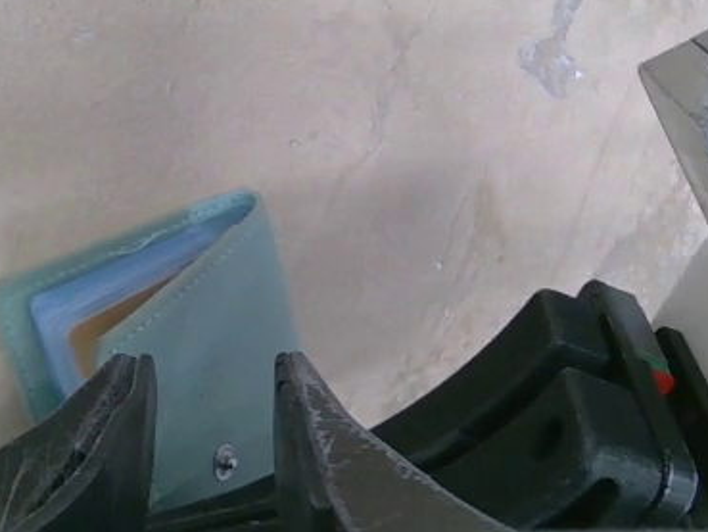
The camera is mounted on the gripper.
From this vantage point, how far off is the surface at (628, 198)?
[a] 21.8 centimeters [b] 36.5 centimeters
b

Give the depth of the surface at (576, 93) relative to the camera.
[a] 15.9 centimeters [b] 32.6 centimeters
b

Which one is closer to the lens, the surface at (29, 315) or the surface at (317, 152), in this image?
[a] the surface at (29, 315) [b] the surface at (317, 152)
a

The surface at (35, 333): more than 40 centimeters from the lens or not?
[a] Yes [b] No
b

Depth estimate for the surface at (160, 348), please.
[a] 31.8 centimeters [b] 19.9 centimeters
b

Tell me how far into the scene the surface at (448, 513) sits, measured from the camera.
[a] 1.9 centimeters [b] 8.0 centimeters [c] 3.8 centimeters
b

Measure the surface at (160, 348) to the surface at (628, 198), straight line.
[a] 7.8 centimeters [b] 23.7 centimeters [c] 13.6 centimeters
b

